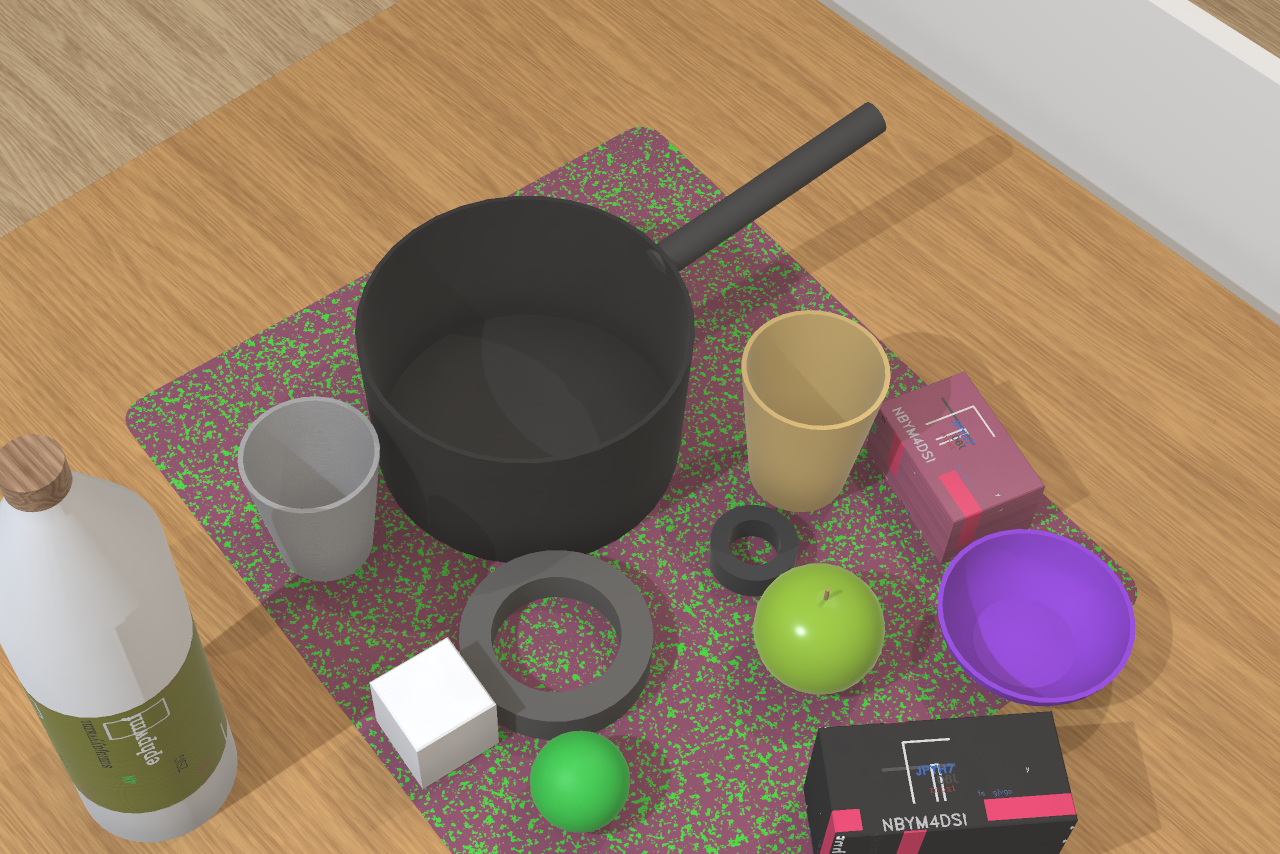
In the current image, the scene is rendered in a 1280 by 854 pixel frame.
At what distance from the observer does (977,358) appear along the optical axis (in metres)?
1.241

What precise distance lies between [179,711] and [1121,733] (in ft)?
1.753

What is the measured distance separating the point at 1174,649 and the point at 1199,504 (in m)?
0.109

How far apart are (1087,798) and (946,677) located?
0.105 m

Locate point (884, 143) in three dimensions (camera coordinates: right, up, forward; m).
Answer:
(0.177, 0.205, 1.350)

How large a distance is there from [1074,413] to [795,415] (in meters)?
0.188

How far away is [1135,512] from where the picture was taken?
1.175 metres

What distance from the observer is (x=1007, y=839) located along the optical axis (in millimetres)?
983

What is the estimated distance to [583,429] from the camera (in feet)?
3.911

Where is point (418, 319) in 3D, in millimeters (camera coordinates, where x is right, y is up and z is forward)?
(-142, 69, 1196)

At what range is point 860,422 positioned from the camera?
3.531ft

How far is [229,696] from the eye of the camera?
1.082 m

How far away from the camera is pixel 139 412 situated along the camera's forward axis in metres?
1.194

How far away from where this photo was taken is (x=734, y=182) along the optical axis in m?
1.324

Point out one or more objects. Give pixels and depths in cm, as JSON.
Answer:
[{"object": "pot", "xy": [546, 359], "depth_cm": 122.3}, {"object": "cube", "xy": [435, 712], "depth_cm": 102.4}]

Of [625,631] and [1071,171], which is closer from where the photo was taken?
[625,631]

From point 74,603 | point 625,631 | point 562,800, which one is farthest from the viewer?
point 625,631

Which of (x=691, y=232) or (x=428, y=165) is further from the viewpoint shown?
(x=428, y=165)
